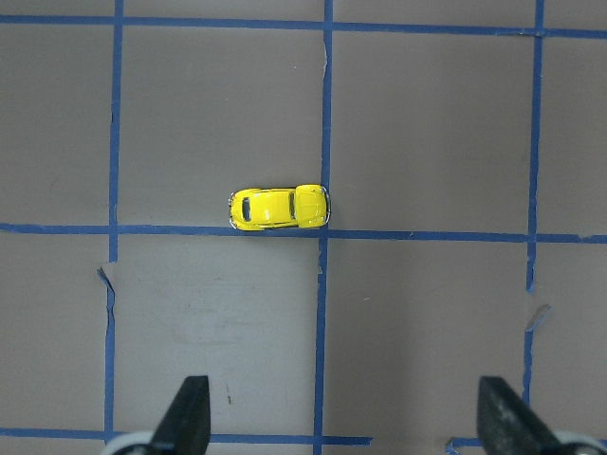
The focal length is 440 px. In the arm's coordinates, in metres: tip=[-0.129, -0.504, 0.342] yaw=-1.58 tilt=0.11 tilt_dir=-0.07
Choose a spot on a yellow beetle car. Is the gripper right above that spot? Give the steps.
Yellow beetle car: pixel (258, 209)
Spot straight below the gripper: (315, 278)
Offset right in the image ≈ -0.062 m
Offset up in the image ≈ 0.078 m
Image right, in the arm's axes = (cos(yaw), sin(yaw)) = (cos(-1.58), sin(-1.58)) = (-0.009, -1.000)
Image up, in the arm's axes = (-sin(yaw), cos(yaw)) = (1.000, -0.009)
Move = offset right * image right + offset up * image up = -0.062 * (-0.009, -1.000) + 0.078 * (1.000, -0.009) = (0.079, 0.061) m
New position = tip + move = (-0.129, -0.504) + (0.079, 0.061) = (-0.050, -0.443) m
Length of the move = sqrt(0.079^2 + 0.061^2) = 0.100 m
Lined up (within 0.02 m)? 0.100 >= 0.02, so no
